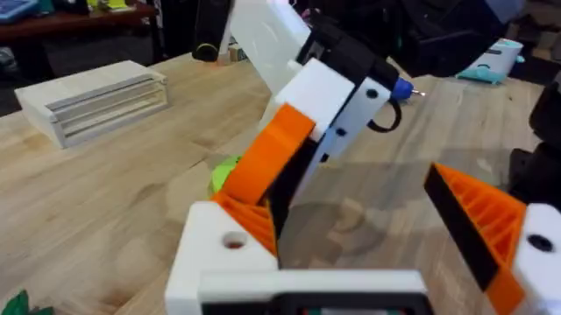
Q: how far past the holder at (96, 101) is the surface at (526, 141), depth-wise
(Unit: inches) A rough figure will do.
A: 4
Q: how far past the surface at (459, 292) is the surface at (93, 87), depth-wise
(Unit: inches) A rough figure will do.
A: 6
Q: how far past the surface at (192, 237) is the surface at (12, 49), depth-wise
(Unit: inches) A rough figure will do.
A: 42
Q: how far past the surface at (215, 224) is the surface at (408, 97), depth-wise
(Unit: inches) A rough figure will do.
A: 20
Q: Give an estimate of the distance between the holder at (96, 101) and the surface at (526, 141). (Unit: inches) A rough figure will do.
A: 28
